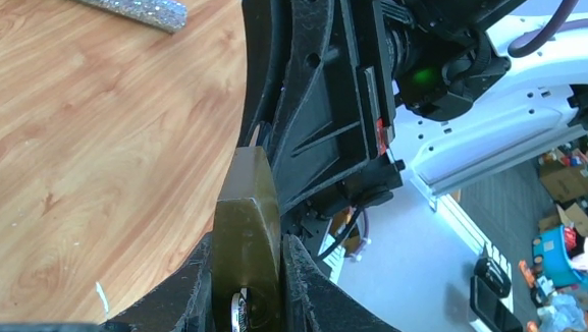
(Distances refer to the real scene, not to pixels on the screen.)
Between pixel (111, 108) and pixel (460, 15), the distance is 35.8 cm.
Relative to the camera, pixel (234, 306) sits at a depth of 9.5 cm.
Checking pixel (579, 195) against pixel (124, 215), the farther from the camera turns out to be pixel (579, 195).
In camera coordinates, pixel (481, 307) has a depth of 78.9 cm.
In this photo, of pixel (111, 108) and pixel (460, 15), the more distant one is pixel (111, 108).
